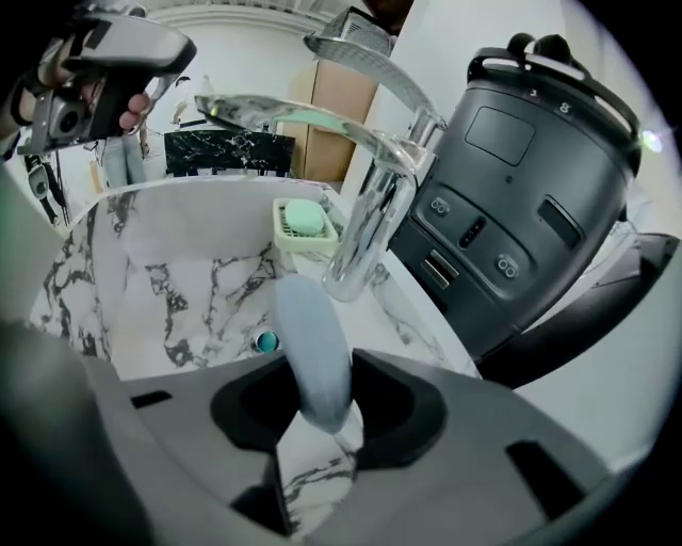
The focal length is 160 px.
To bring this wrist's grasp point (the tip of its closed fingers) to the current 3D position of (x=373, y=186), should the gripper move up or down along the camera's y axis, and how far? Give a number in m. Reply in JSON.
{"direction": "up", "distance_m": 0.111}

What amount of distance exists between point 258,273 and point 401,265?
0.27 meters

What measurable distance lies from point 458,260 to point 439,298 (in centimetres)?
12.2

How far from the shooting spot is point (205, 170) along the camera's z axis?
1.494ft

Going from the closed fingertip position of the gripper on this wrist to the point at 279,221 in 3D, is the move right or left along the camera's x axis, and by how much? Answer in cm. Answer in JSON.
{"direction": "left", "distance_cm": 6.6}

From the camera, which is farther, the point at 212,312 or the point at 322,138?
the point at 322,138

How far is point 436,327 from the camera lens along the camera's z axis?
0.13 meters

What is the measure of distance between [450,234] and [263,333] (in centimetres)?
48.3

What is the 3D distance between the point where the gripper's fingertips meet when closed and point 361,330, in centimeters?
5.7

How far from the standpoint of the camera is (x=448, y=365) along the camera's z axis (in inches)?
4.43

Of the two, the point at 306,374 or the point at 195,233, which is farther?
the point at 195,233

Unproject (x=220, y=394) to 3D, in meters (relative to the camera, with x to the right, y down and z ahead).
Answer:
(-0.041, 0.044, 0.043)

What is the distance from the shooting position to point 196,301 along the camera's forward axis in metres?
0.23

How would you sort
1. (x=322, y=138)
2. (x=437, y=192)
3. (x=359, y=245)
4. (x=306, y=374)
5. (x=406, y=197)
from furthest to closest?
1. (x=322, y=138)
2. (x=437, y=192)
3. (x=359, y=245)
4. (x=406, y=197)
5. (x=306, y=374)

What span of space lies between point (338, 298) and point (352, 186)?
568 millimetres

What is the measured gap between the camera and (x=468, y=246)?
0.33 m

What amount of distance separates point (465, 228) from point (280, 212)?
421mm

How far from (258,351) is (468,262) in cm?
49.0

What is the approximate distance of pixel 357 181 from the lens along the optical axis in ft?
1.87

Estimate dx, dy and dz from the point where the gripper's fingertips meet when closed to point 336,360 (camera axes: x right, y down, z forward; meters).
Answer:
(0.009, -0.004, -0.024)

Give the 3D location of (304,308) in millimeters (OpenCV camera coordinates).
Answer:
(-16, 19, 84)

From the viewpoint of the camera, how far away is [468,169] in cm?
28.8

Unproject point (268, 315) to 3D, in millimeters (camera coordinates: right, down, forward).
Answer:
(-113, 73, 263)

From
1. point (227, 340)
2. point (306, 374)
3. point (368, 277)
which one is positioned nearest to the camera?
point (306, 374)

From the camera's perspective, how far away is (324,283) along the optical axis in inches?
6.84

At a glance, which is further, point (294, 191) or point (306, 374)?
point (294, 191)

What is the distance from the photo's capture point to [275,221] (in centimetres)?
20.5
